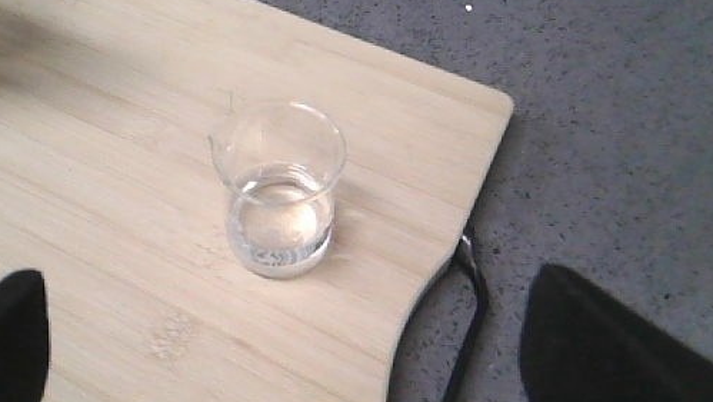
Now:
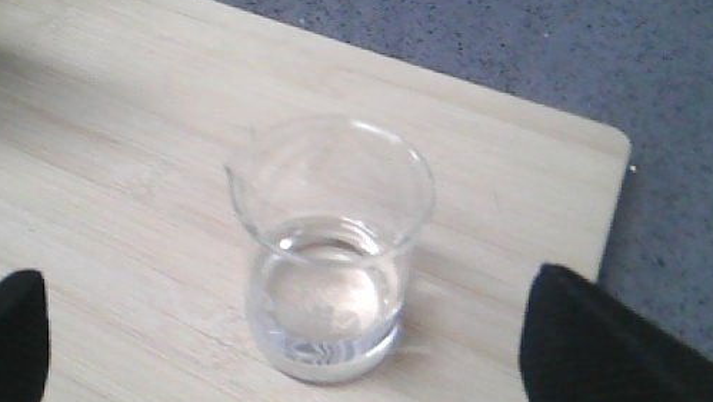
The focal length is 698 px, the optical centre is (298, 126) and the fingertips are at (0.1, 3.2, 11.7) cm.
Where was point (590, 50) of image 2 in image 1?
[502, 22]
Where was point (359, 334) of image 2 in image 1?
[301, 246]
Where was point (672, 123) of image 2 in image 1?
[556, 85]
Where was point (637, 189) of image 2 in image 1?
[519, 139]
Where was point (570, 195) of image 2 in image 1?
[462, 146]
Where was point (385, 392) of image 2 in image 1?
[318, 284]
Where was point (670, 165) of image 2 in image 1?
[548, 119]
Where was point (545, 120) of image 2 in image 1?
[451, 86]
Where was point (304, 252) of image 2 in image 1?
[264, 190]
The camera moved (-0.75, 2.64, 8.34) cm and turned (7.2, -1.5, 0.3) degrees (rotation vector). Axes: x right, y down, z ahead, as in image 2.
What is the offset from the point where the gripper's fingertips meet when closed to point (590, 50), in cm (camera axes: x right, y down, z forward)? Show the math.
Same point in image 1: (502, 22)
Lens distortion: small
With the camera's turn undone = (502, 22) rotated by (-7.2, 1.5, -0.3) degrees = (519, 109)
Disparity in x = 519 - 590 = -71 px
Pixels from centre = 519 - 298 = 221 px
Depth = (focal length * move right - pixels from centre * move ahead) / disparity = (698 * (-0.75) - 221 * 8.34) / (-71) = (-523.5 - 1843.14) / (-71) = -2366.64 / (-71) = 33.3 cm
Right of the camera = (x - centre x) * depth / focal length = (590 - 298) * 33.3 / 698 = 13.9 cm
Down from the camera = (y - centre y) * depth / focal length = (50 - 126) * 33.3 / 698 = -3.6 cm
From the fingertips = (right, down, depth) - fingertips = (13.9, -3.6, 33.3) - (0.1, 3.2, 11.7) = (13.8, -6.8, 21.6) cm
Would closing now pinch that exact spot? no
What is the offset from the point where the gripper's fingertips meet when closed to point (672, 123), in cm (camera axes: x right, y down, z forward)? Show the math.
Same point in image 1: (556, 85)
Lens distortion: small
With the camera's turn undone = (556, 85) rotated by (-7.2, 1.5, -0.3) degrees = (577, 171)
Disparity in x = 577 - 672 = -95 px
Pixels from centre = 577 - 298 = 279 px
Depth = (focal length * move right - pixels from centre * move ahead) / disparity = (698 * (-0.75) - 279 * 8.34) / (-95) = (-523.5 - 2326.86) / (-95) = -2850.36 / (-95) = 30.0 cm
Right of the camera: about 15.9 cm
Down from the camera: about -0.1 cm
From the fingertips = (right, down, depth) - fingertips = (15.9, -0.1, 30.0) - (0.1, 3.2, 11.7) = (15.8, -3.3, 18.3) cm
Would closing now pinch that exact spot? no
